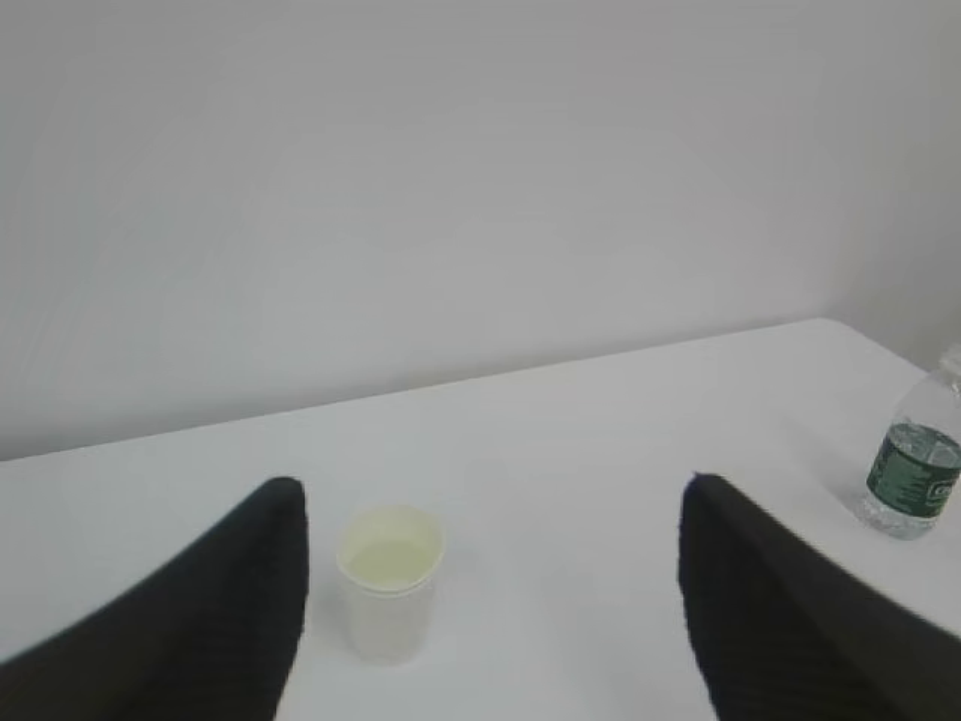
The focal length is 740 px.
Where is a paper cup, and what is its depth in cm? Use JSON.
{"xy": [392, 547], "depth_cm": 50.5}
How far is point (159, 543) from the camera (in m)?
0.575
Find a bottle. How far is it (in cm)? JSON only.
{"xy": [916, 469], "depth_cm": 59.2}
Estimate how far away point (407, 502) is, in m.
0.628
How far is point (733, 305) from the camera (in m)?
0.898
